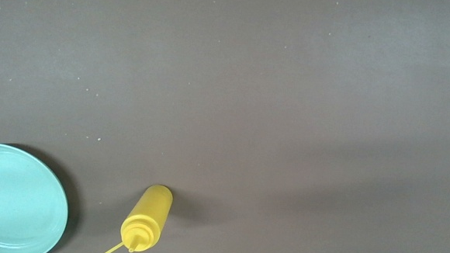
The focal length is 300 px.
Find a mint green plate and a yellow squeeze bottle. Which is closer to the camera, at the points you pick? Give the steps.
Mint green plate: pixel (33, 201), depth: about 48.4 cm
Yellow squeeze bottle: pixel (142, 227), depth: about 36.0 cm
Compare the depths: 36.0 < 48.4
Closer: yellow squeeze bottle
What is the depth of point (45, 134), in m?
0.47
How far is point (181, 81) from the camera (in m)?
0.47
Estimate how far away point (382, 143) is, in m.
0.52
